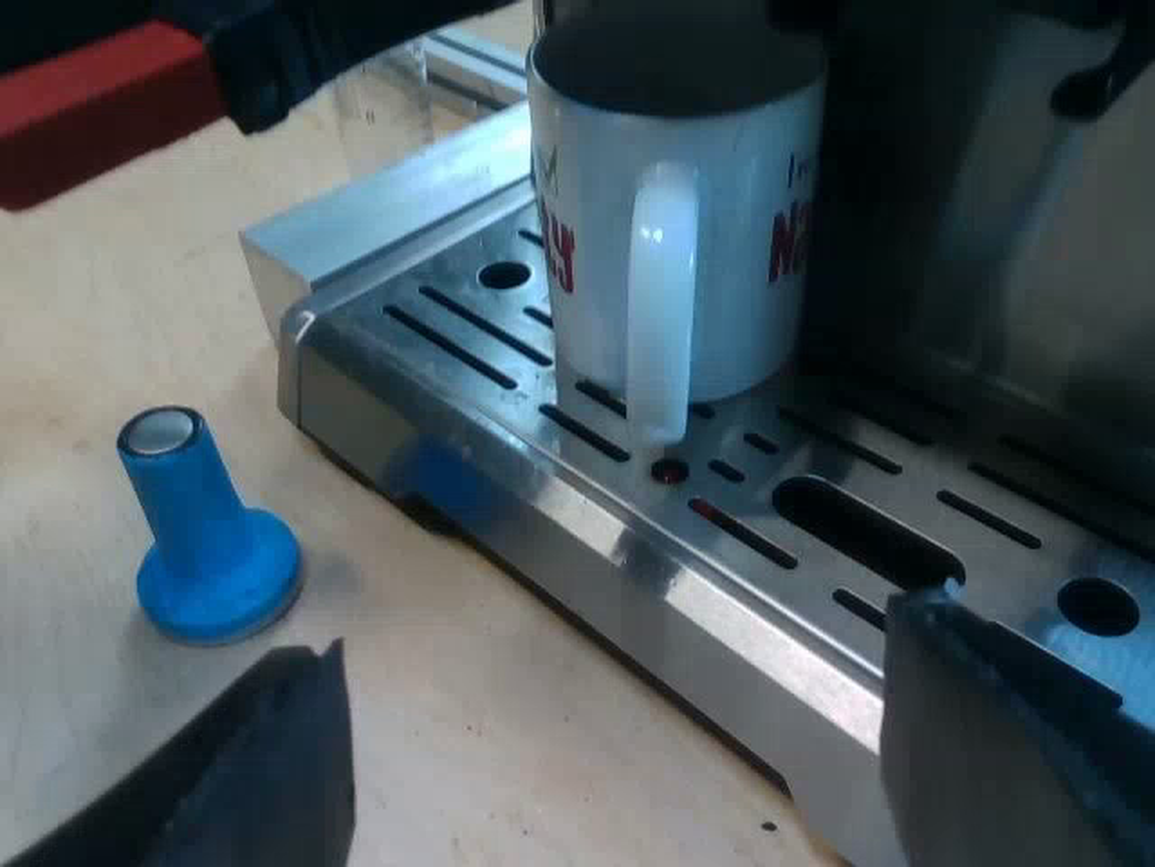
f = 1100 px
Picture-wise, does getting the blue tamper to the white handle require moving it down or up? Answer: Up.
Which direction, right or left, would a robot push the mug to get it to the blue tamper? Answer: Left.
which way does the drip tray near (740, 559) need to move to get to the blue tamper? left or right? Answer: Left.
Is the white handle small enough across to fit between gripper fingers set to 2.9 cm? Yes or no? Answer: Yes.
